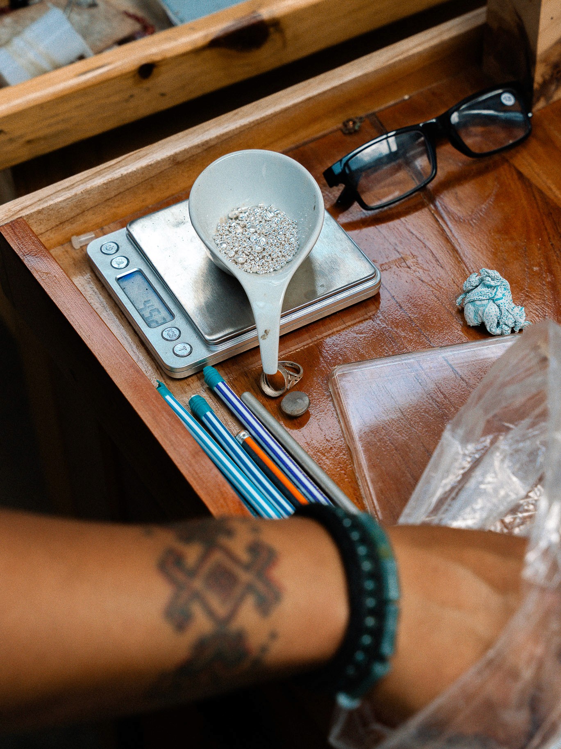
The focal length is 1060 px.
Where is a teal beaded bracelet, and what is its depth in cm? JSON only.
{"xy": [362, 601], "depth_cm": 34.7}
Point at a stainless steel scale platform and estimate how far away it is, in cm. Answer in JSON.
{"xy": [211, 295], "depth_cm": 49.9}
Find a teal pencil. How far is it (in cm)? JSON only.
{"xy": [220, 457], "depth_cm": 45.0}
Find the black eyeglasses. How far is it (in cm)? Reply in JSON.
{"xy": [417, 145], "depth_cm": 56.0}
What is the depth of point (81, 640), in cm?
32.8
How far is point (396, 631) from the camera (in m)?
0.348
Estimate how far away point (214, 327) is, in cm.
48.7
